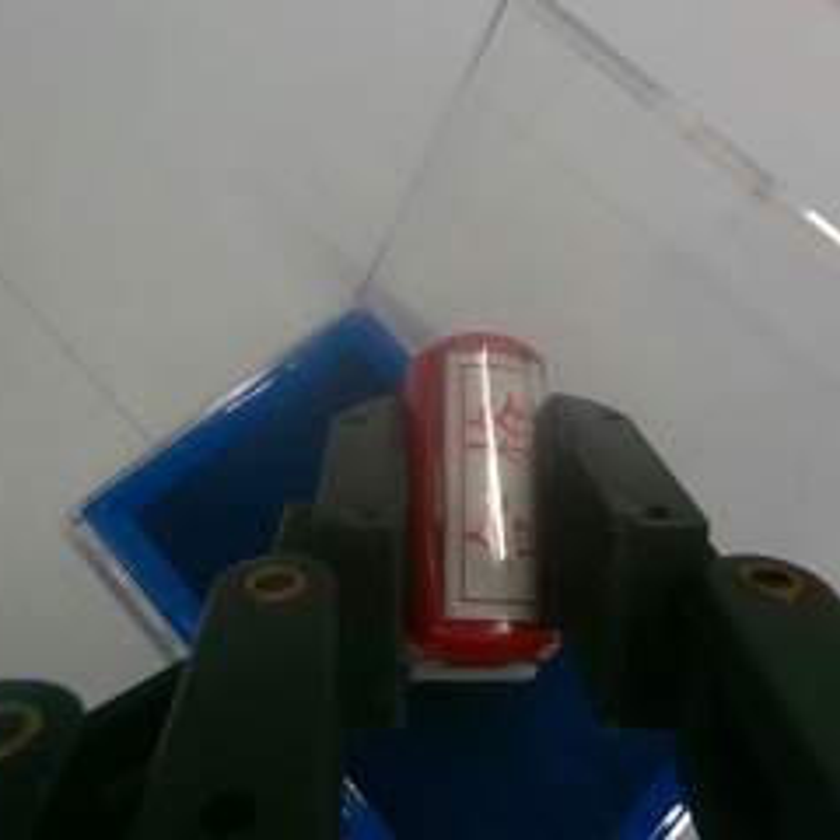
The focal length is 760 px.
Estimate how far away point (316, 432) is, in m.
0.180
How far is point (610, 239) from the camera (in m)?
0.233
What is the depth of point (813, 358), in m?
0.224
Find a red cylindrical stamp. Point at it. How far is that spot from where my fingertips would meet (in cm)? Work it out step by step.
Where the fingertips would meet: at (468, 463), depth ≈ 11.2 cm
Red cylindrical stamp: at (474, 383), depth ≈ 9.6 cm
Ahead = object depth − fingertip depth = 9.6 − 11.2 = -1.6 cm
Right of the fingertips ≈ -0.1 cm
Down from the fingertips ≈ -1.1 cm
Straight-line distance = √(ahead² + right² + down²) = √((-1.6)² + (-0.1)² + (-1.1)²) = 1.9 cm
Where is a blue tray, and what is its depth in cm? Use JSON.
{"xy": [505, 764], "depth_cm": 15.7}
